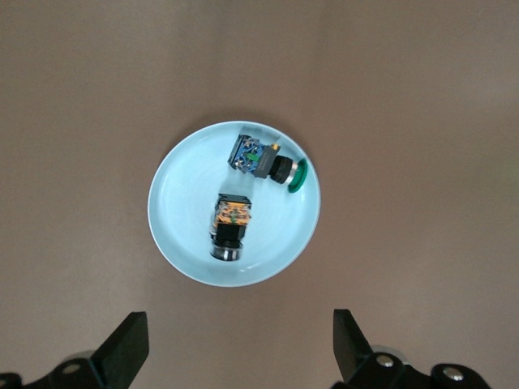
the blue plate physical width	18.4 centimeters.
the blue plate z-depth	32.8 centimeters.
